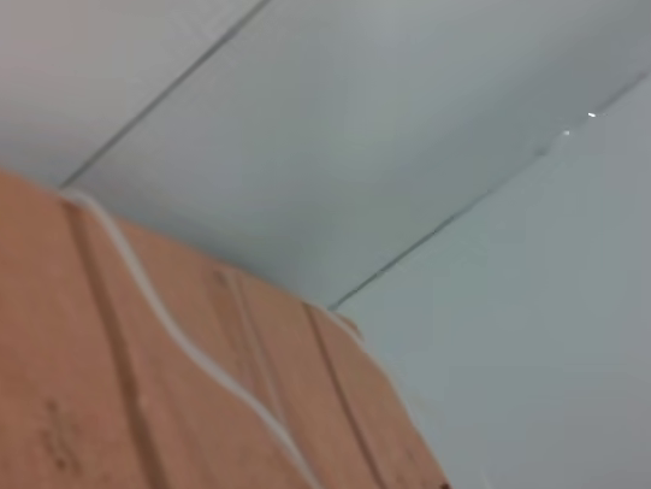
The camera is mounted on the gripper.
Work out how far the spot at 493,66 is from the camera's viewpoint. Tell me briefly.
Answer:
Relative to the camera, the spot at 493,66 sits at a depth of 75.9 centimeters.
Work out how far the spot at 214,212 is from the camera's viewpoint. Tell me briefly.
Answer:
Relative to the camera, the spot at 214,212 sits at a depth of 78.1 centimeters.
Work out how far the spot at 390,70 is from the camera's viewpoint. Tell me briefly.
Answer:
Relative to the camera, the spot at 390,70 sits at a depth of 73.2 centimeters.
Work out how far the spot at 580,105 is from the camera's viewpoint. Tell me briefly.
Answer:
Relative to the camera, the spot at 580,105 sits at a depth of 80.7 centimeters.
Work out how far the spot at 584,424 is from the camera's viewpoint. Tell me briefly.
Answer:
Relative to the camera, the spot at 584,424 sits at a depth of 74.9 centimeters.
